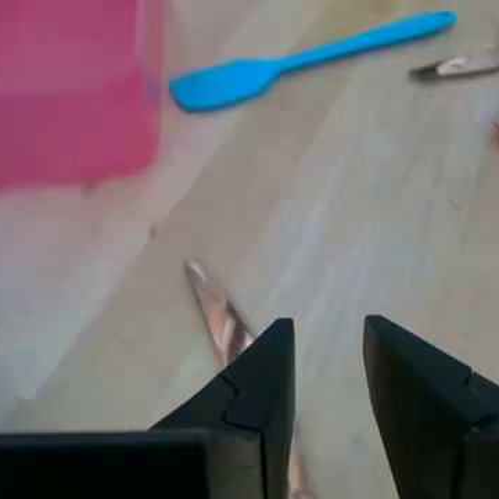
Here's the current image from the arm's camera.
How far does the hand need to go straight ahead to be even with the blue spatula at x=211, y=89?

201 mm

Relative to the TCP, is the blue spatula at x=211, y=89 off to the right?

No

